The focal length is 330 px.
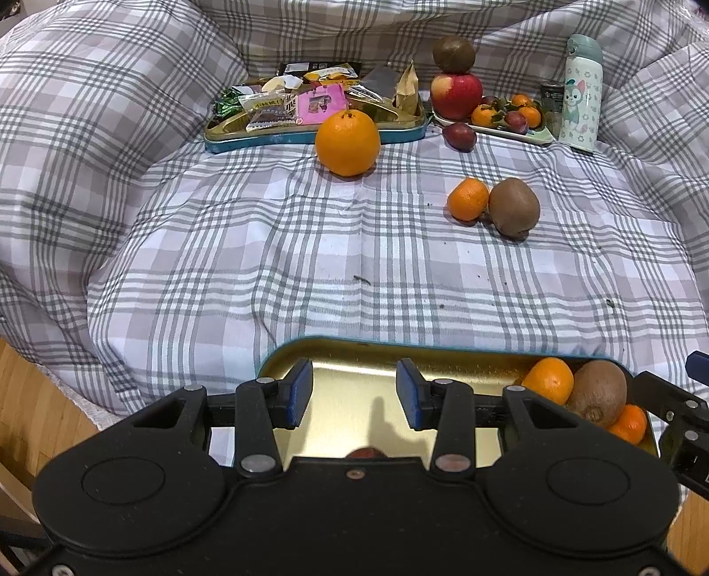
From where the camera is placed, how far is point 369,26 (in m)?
0.380

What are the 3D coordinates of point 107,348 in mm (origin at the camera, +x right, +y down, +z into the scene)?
(-231, 55, 237)

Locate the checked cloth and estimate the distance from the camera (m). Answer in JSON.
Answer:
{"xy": [266, 266], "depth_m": 0.263}

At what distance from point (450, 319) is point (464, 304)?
0.021 metres

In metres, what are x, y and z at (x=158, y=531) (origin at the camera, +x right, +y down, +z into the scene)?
(-0.033, 0.040, 0.036)

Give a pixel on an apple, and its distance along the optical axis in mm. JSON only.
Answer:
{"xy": [457, 95], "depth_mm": 380}

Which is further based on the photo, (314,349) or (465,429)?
(314,349)

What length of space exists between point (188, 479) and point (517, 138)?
0.497 m

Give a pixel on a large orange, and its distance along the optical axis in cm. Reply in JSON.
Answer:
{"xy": [348, 142], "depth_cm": 30.4}

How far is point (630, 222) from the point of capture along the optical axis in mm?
301

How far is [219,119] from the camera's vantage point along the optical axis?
1.275ft

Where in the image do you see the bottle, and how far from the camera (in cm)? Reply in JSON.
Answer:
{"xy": [581, 93], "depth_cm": 34.0}

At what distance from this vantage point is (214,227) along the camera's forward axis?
11.97 inches

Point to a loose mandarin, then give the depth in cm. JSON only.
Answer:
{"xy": [468, 200], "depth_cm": 27.8}

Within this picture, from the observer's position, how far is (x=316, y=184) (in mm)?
337

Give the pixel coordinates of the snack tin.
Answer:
[310,138]

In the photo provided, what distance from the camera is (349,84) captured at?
1.327ft

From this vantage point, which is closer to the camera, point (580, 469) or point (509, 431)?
point (580, 469)

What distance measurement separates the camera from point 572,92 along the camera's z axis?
1.153 feet

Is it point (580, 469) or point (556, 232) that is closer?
point (580, 469)

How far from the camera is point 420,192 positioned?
328mm

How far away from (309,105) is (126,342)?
341 mm

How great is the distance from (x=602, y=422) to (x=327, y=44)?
24.08 inches
